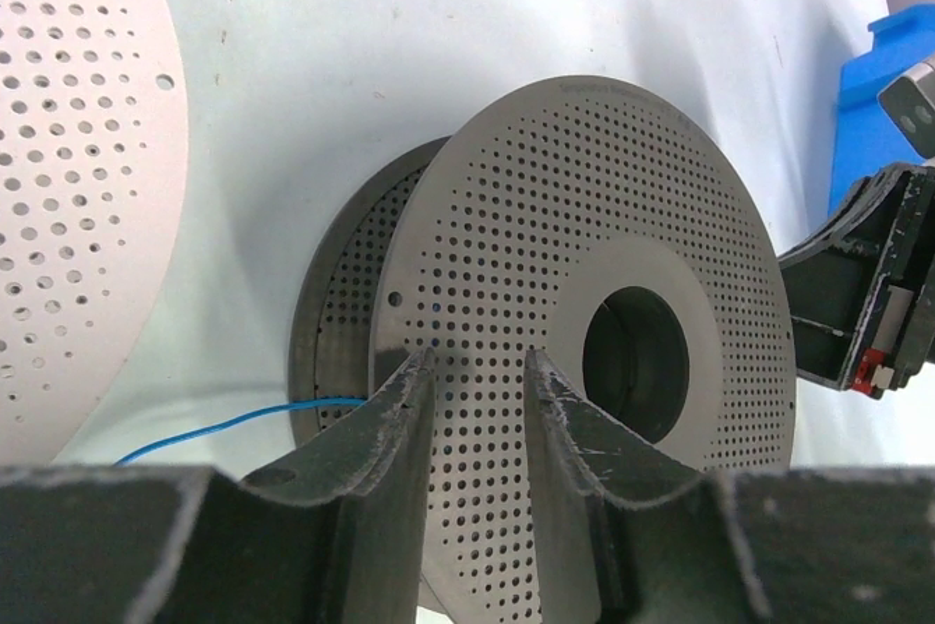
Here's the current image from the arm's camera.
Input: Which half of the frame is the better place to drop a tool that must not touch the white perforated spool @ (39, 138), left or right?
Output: Right.
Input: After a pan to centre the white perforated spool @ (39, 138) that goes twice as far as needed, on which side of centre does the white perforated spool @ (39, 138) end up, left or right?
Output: Right.
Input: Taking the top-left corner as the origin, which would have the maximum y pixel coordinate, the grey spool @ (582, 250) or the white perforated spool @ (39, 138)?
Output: The grey spool.
